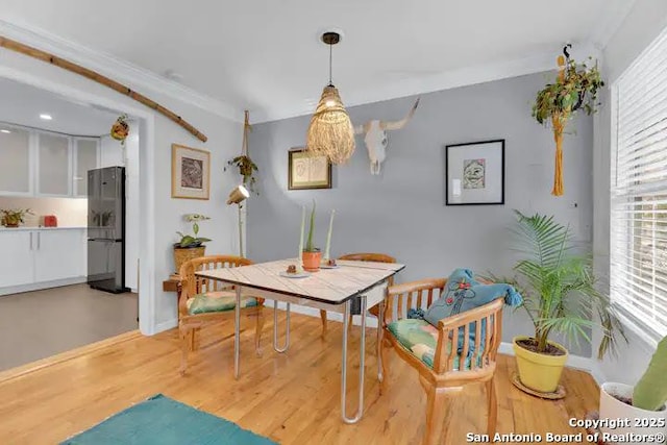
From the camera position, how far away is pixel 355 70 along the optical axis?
276 cm

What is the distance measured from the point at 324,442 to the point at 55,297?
459 centimetres

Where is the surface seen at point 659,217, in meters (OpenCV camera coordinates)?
(1.69, -0.03, 1.63)

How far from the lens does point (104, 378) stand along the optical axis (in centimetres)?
221

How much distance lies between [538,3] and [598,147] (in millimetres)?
1083

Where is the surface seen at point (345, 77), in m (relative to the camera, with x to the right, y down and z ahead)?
(0.11, -1.34, 2.91)

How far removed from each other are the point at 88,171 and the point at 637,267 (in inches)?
257

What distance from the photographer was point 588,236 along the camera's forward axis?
236 cm

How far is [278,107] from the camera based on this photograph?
3693 mm

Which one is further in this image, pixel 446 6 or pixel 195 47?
pixel 195 47

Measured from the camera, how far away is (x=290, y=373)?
7.57 feet

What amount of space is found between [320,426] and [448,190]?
210 cm

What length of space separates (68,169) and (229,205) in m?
3.22

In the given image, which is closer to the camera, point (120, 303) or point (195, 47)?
point (195, 47)

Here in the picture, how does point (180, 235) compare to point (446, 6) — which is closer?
point (446, 6)

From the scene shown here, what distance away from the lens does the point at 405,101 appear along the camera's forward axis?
3.04 m

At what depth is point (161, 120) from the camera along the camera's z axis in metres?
3.05

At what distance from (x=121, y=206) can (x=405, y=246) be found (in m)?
4.01

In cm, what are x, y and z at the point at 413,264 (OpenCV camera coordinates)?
(76, 40, 300)

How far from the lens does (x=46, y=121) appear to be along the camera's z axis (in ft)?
14.2

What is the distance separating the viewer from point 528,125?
2.53 m

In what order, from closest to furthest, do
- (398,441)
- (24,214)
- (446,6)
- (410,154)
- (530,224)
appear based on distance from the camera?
1. (398,441)
2. (446,6)
3. (530,224)
4. (410,154)
5. (24,214)

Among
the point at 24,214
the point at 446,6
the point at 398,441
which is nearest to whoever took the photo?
the point at 398,441
